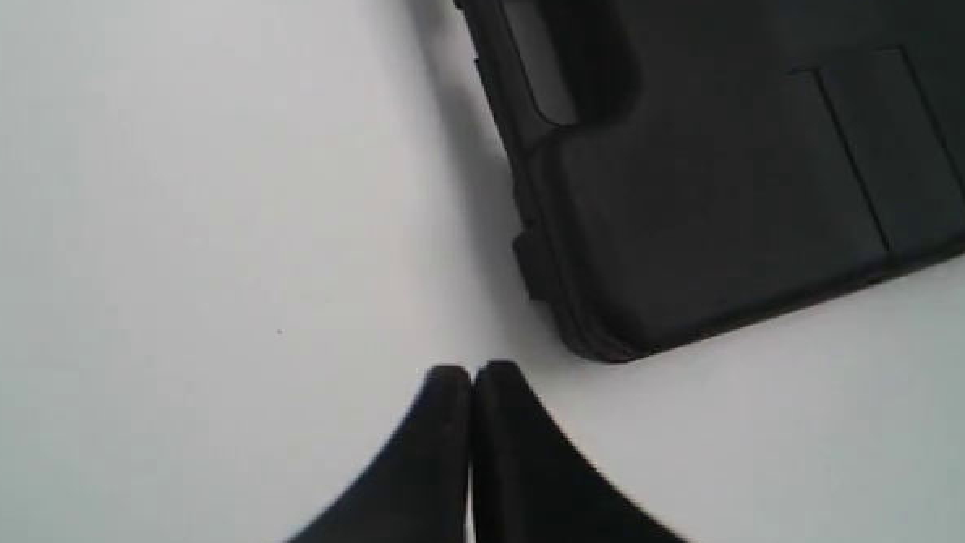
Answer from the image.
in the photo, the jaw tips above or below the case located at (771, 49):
below
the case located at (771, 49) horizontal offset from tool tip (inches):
right by 4
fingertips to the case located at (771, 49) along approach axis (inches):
8
